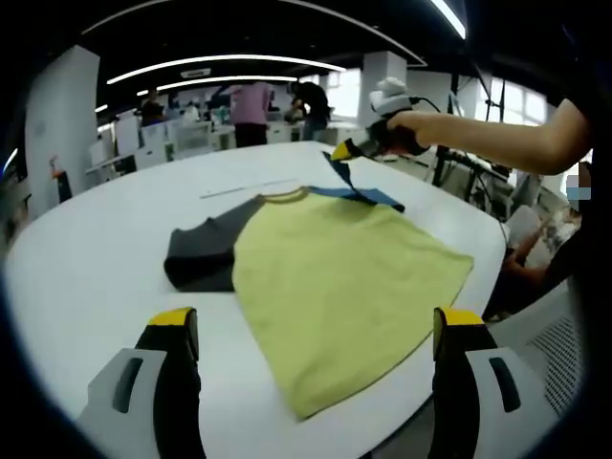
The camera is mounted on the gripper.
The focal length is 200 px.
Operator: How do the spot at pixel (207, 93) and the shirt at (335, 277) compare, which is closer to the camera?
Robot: the shirt at (335, 277)
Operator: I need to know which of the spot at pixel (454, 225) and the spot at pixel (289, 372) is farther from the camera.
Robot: the spot at pixel (454, 225)
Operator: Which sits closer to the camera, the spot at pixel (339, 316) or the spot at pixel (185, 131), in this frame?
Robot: the spot at pixel (339, 316)
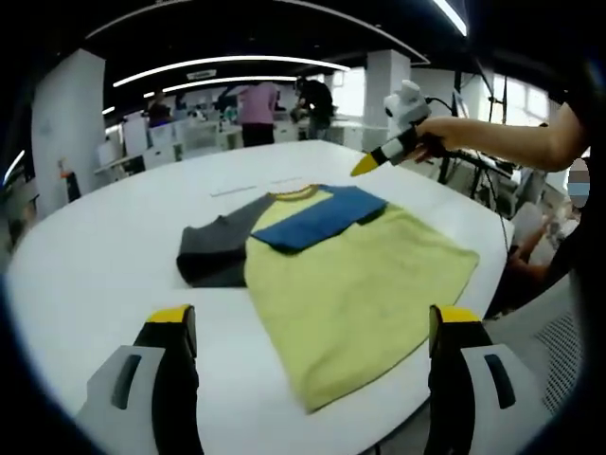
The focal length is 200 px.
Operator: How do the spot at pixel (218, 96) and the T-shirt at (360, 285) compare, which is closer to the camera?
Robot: the T-shirt at (360, 285)
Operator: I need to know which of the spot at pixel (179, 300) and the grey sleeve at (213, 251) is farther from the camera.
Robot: the grey sleeve at (213, 251)
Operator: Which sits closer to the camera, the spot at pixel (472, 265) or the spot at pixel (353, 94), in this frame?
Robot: the spot at pixel (472, 265)
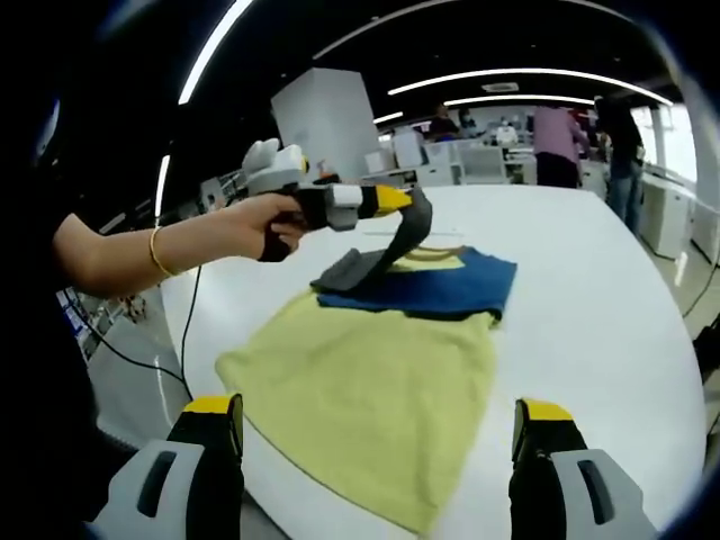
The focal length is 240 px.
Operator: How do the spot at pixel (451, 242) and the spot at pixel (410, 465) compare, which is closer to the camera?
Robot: the spot at pixel (410, 465)
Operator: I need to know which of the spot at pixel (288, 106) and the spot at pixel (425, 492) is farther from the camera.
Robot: the spot at pixel (288, 106)
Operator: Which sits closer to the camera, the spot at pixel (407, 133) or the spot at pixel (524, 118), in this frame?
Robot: the spot at pixel (407, 133)
